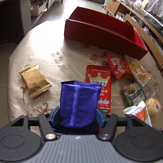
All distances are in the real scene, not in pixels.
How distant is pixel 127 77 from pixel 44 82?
22.0cm

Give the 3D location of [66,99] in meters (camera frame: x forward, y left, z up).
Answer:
(0.141, 0.024, -0.028)

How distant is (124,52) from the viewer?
269 millimetres

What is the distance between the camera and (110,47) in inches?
10.34

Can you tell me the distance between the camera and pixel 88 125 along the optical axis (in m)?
0.13

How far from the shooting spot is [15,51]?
21.4 cm

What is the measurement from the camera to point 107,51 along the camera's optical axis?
0.28 meters

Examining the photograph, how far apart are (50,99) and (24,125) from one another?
11.3cm

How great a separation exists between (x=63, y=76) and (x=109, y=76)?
0.10m

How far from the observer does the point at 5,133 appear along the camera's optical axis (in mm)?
45

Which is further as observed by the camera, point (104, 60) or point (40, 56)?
point (104, 60)

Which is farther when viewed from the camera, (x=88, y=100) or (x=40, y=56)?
(x=40, y=56)

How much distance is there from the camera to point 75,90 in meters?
0.15

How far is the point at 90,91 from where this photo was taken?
148mm

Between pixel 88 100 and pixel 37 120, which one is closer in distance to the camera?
pixel 37 120

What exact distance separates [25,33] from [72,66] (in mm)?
384

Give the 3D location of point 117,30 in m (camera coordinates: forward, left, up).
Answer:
(0.359, -0.165, 0.236)
